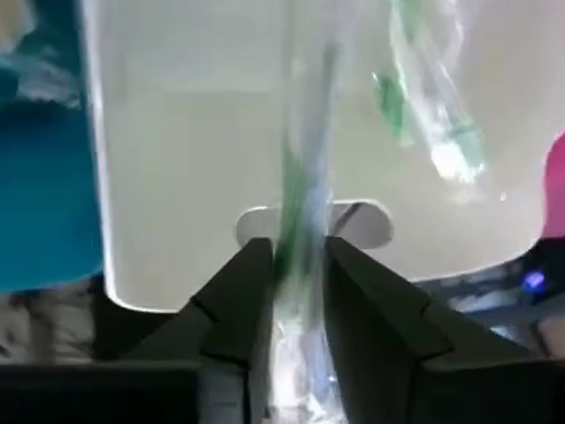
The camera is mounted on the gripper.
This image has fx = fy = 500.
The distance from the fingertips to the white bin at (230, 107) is 0.088 m.
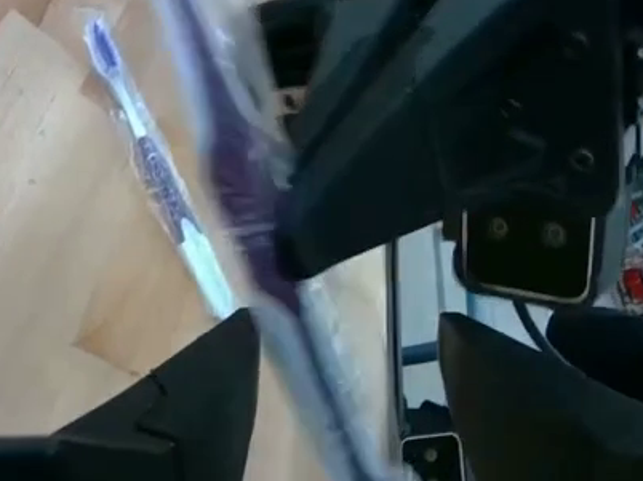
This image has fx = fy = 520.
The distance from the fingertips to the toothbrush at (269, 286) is 0.029 m.
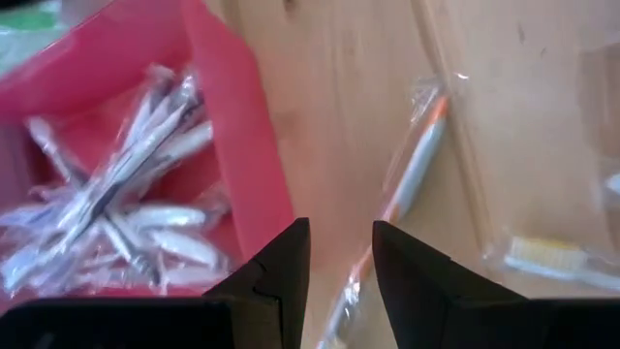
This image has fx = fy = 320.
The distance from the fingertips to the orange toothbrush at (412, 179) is 0.082 m.
